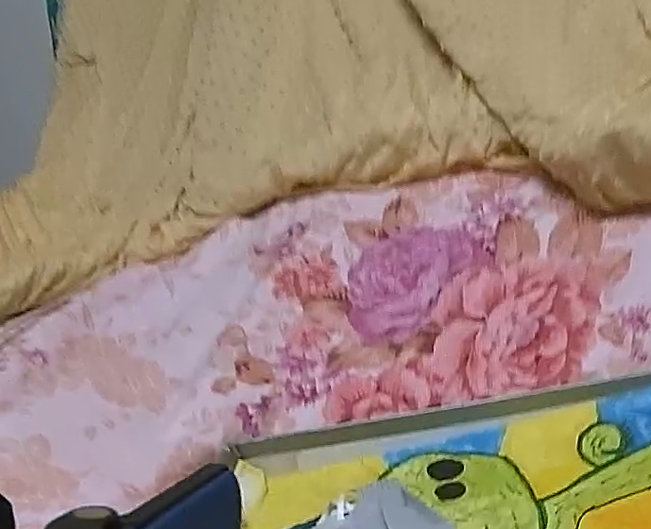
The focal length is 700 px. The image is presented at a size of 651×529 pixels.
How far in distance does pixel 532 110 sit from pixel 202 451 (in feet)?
1.410

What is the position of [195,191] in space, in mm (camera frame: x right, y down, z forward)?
(-146, -81, 770)

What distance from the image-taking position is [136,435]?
1.659 feet

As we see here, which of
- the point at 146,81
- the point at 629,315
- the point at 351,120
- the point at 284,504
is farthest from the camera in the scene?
the point at 146,81

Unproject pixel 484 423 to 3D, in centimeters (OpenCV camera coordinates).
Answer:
(10.9, 11.2, 47.4)

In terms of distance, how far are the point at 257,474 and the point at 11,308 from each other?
1.214 ft

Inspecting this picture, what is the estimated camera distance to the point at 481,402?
471mm

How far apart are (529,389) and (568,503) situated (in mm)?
138

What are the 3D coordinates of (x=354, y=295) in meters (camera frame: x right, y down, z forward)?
(0.026, 0.027, 0.622)

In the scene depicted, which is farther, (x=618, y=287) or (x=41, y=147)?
(x=41, y=147)

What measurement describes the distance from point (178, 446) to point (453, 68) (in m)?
0.503

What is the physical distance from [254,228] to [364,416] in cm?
25.7

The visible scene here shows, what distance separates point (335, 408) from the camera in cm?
54.9

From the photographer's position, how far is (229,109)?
79.9cm

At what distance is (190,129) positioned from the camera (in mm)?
823

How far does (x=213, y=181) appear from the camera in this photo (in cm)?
76.4

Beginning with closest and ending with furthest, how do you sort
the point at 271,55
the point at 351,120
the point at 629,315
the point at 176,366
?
the point at 629,315
the point at 176,366
the point at 351,120
the point at 271,55

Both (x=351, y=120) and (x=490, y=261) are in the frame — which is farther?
(x=351, y=120)

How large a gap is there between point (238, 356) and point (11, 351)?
0.200m

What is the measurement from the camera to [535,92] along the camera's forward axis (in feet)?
2.144

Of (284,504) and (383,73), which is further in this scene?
(383,73)

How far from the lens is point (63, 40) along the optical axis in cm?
106.1

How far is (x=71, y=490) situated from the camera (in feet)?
1.437
